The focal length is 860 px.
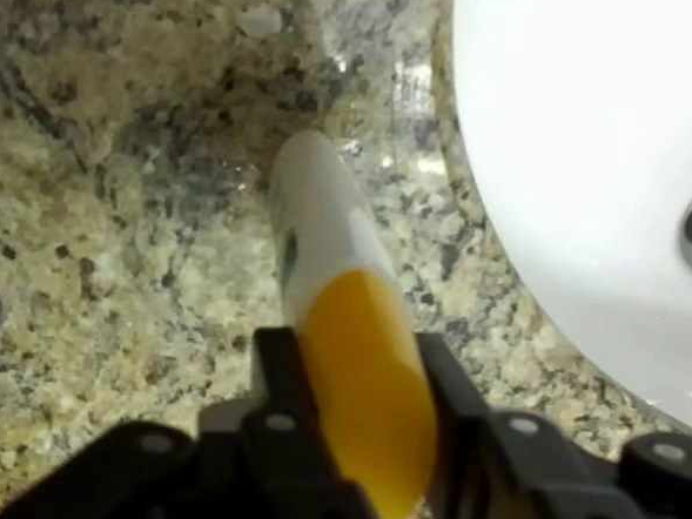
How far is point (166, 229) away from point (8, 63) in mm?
65

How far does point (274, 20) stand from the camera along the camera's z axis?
0.238 m

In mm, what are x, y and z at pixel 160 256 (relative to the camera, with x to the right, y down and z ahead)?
(-57, -1, 258)

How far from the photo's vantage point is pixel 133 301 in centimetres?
26.3

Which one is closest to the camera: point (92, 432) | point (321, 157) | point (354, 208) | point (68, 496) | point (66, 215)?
point (68, 496)

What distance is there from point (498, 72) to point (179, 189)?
9.6 cm

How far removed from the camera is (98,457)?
4.52 inches

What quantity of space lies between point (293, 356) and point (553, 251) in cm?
14.9

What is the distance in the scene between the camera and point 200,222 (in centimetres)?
25.6

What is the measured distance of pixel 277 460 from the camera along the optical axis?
0.113m

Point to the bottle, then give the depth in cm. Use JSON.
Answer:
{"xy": [328, 221], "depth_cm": 19.1}

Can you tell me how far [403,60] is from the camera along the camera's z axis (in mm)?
247

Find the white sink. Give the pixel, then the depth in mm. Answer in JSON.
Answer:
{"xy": [579, 40], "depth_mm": 258}

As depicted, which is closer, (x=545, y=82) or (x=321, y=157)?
(x=321, y=157)

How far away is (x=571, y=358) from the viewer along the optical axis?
290mm

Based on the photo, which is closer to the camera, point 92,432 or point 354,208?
point 354,208

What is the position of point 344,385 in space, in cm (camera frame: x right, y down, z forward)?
(0.0, 2.1, 14.6)

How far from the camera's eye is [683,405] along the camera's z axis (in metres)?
0.314

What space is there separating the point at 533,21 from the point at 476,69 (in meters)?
0.020
